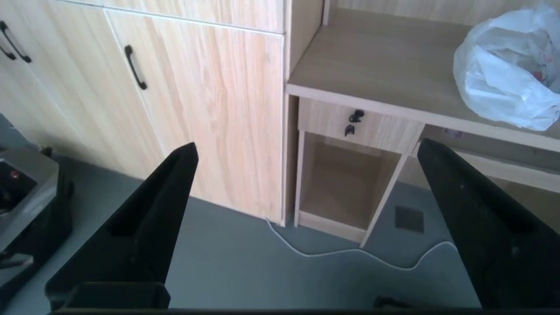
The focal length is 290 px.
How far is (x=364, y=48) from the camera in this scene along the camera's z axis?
703 millimetres

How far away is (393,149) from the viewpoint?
2.159ft

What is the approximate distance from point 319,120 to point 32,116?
41.35 inches

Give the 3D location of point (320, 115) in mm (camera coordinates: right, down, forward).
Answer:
(98, -110, 653)

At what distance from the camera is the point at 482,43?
2.139ft

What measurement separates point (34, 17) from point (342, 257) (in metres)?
1.101

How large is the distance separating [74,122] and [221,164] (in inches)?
21.52

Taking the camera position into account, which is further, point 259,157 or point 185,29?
point 259,157

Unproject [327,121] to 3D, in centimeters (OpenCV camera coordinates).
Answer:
(11.5, -9.7, 65.9)

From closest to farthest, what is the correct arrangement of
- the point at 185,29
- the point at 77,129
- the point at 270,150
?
1. the point at 185,29
2. the point at 270,150
3. the point at 77,129

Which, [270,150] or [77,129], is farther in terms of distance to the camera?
[77,129]

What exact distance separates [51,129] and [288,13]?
102.2 centimetres

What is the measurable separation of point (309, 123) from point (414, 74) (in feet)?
0.834

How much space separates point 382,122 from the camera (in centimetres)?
61.6

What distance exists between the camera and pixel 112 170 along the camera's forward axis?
3.948 ft

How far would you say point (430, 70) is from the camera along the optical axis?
0.645m

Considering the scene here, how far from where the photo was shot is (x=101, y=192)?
3.750 ft

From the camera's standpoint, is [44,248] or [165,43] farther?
[44,248]

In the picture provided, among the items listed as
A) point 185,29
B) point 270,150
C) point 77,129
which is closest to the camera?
point 185,29

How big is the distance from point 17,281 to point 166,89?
758 millimetres

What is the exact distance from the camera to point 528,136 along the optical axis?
0.524 m

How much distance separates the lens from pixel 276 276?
96.7cm

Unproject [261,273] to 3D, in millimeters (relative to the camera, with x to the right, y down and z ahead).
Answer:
(-54, 369, 972)
